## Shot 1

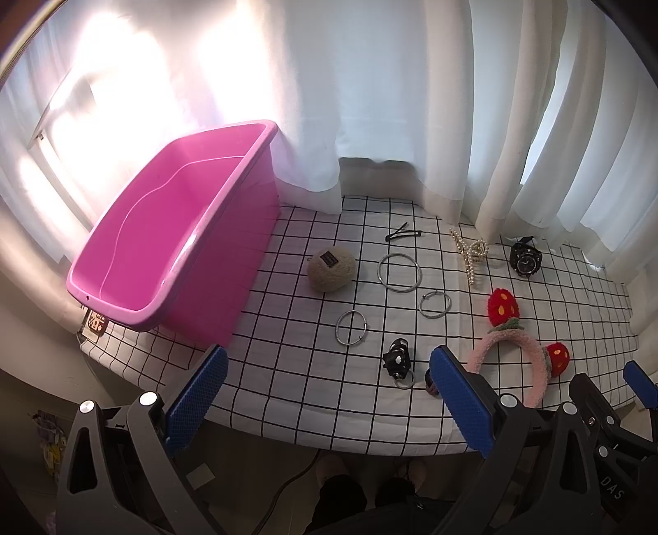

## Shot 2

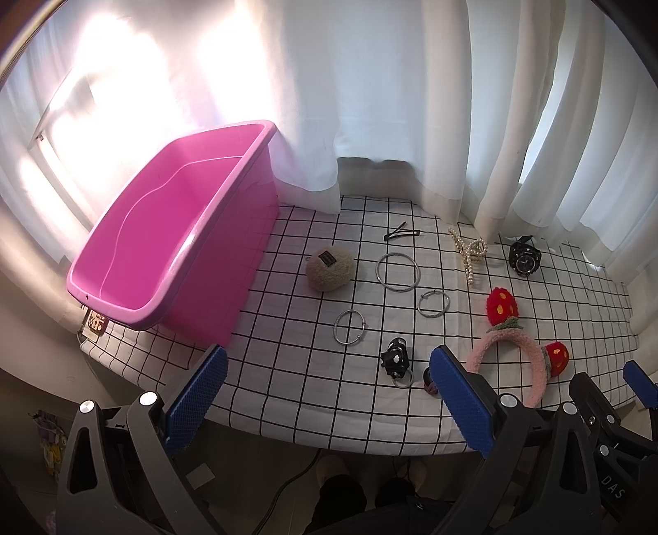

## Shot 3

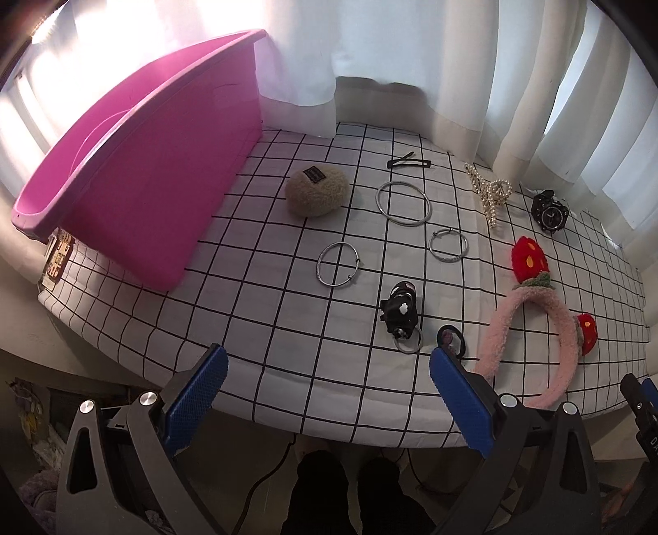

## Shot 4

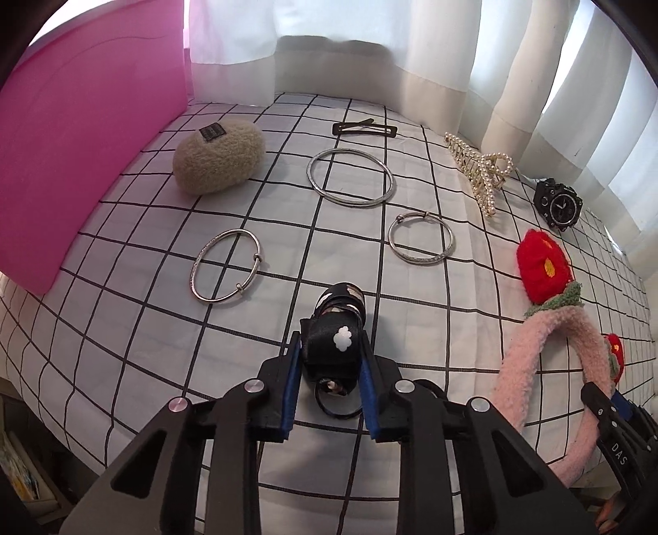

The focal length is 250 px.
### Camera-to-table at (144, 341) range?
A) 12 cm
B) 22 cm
A) 12 cm

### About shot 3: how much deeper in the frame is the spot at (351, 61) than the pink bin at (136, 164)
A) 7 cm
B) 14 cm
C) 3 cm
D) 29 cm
B) 14 cm

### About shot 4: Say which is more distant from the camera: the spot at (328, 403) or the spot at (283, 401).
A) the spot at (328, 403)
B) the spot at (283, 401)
A) the spot at (328, 403)

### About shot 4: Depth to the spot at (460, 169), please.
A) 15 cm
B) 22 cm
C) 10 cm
B) 22 cm

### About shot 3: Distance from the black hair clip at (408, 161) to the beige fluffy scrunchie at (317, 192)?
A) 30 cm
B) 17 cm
B) 17 cm

